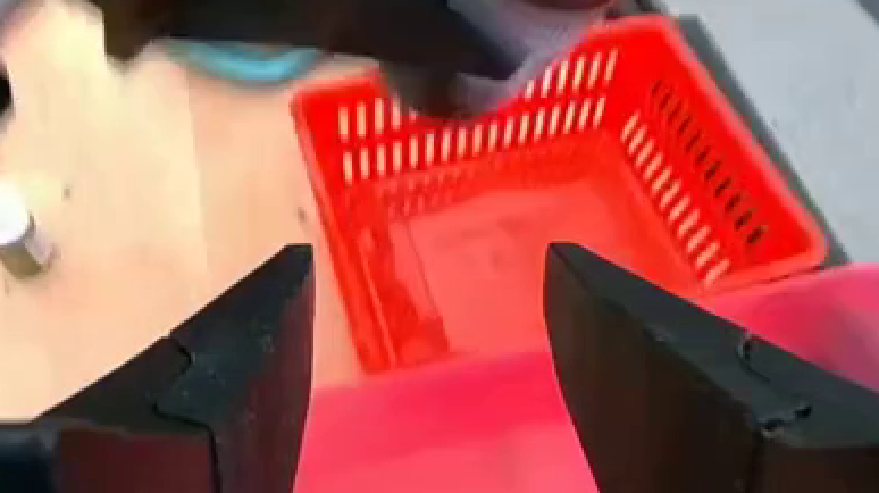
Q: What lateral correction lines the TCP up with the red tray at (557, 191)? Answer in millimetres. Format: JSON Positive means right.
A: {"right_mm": 73}
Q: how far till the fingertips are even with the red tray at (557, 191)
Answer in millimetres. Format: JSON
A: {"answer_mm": 186}
